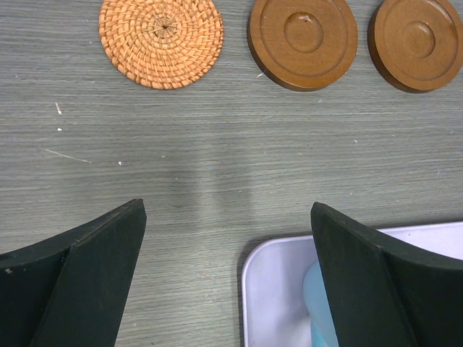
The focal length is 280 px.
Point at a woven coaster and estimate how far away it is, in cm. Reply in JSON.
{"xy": [160, 40], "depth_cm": 24.6}
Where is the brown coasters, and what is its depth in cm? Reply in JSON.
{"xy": [303, 43], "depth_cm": 26.8}
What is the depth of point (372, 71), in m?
0.288
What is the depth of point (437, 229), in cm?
29.2
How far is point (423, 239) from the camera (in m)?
0.289
